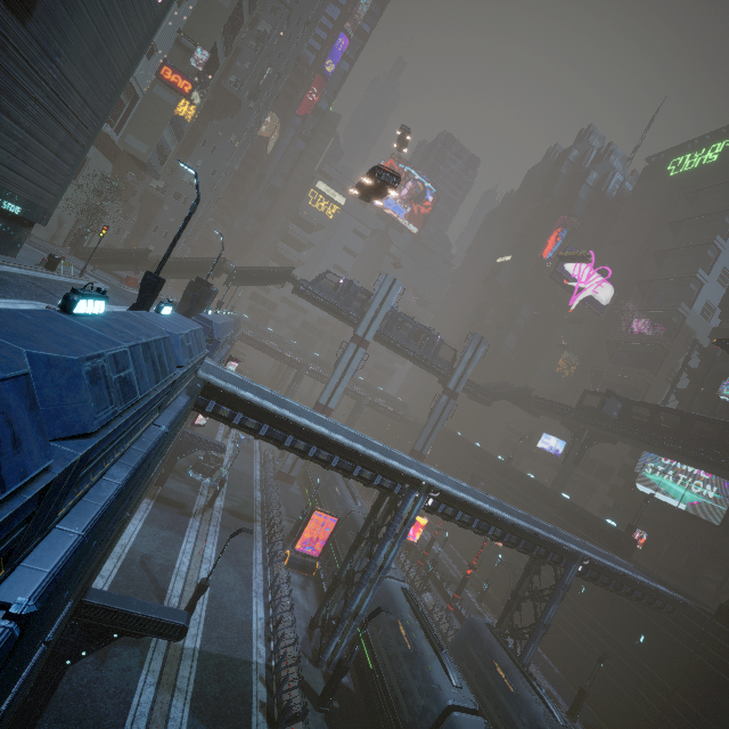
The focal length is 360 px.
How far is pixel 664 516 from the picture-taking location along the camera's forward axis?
41.6 metres

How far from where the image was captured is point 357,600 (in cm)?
2033

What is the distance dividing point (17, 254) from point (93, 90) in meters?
9.22

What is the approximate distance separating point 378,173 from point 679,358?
6328 centimetres

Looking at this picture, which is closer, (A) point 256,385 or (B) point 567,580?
(A) point 256,385

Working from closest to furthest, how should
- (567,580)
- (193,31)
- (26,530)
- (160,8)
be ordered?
(26,530)
(160,8)
(567,580)
(193,31)

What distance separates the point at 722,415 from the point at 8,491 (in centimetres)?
5998

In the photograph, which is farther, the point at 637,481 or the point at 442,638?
the point at 637,481

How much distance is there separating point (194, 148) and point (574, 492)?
78.4 metres

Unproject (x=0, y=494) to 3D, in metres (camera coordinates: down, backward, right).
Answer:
(1.02, -2.85, -2.85)

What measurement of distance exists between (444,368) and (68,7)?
1678 inches

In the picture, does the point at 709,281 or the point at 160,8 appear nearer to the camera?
the point at 160,8

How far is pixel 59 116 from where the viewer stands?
16703 mm

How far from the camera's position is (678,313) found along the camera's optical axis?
57.2 metres

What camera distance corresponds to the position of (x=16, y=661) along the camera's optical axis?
4.36 meters

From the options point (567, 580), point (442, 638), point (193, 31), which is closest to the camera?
point (567, 580)

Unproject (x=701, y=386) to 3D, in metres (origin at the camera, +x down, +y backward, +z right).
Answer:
(2.64, -43.38, 40.05)

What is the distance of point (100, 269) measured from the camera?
36375mm

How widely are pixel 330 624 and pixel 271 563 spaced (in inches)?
234

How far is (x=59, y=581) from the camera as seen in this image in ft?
14.0

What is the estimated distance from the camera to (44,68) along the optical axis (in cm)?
1470

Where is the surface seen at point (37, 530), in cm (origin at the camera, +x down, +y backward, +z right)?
(181, -398, -357)

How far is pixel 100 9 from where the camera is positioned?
15750 millimetres
